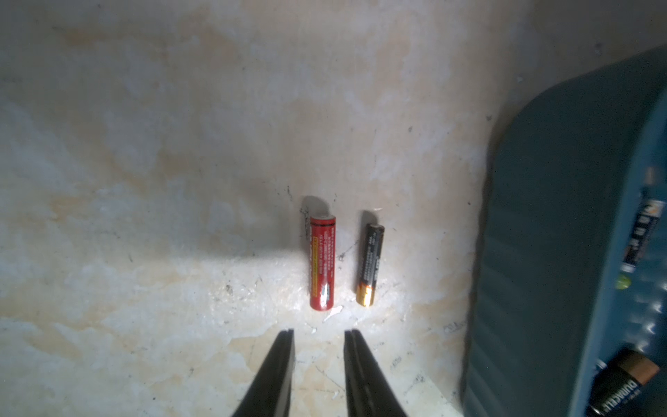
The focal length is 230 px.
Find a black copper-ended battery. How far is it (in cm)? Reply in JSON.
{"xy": [373, 229], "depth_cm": 12.2}
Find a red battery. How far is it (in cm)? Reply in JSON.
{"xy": [323, 223], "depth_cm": 11.4}
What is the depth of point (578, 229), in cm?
7.9
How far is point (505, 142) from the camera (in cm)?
12.0
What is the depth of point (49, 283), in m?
0.119
